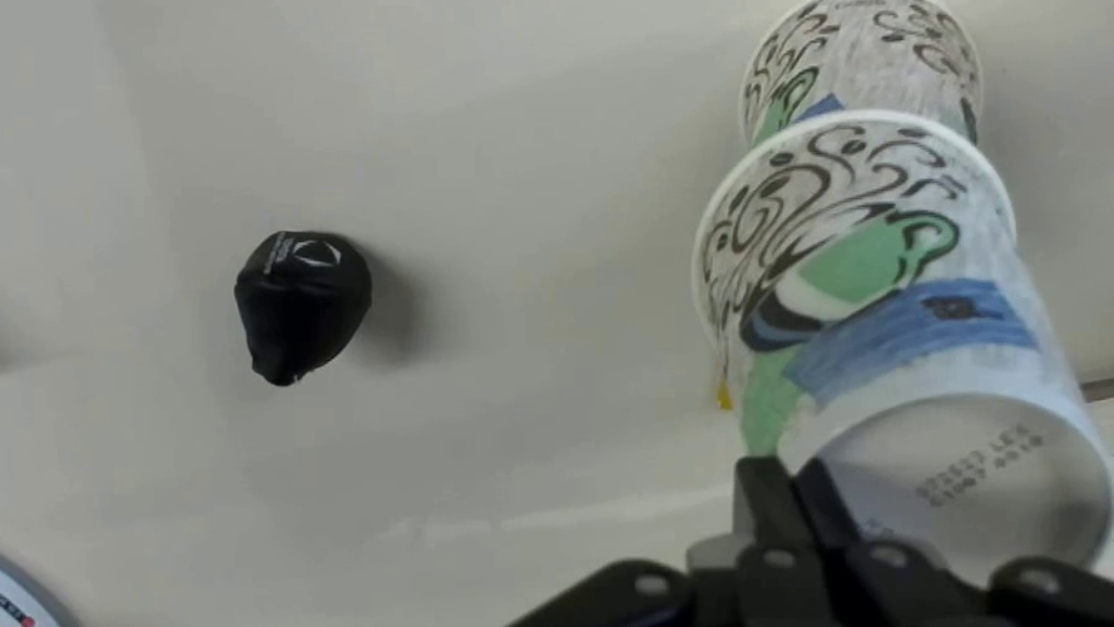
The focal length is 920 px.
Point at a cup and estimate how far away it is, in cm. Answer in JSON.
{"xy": [874, 317], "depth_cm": 17.3}
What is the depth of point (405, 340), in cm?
45.5
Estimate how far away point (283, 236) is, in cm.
40.7
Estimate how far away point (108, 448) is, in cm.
55.1
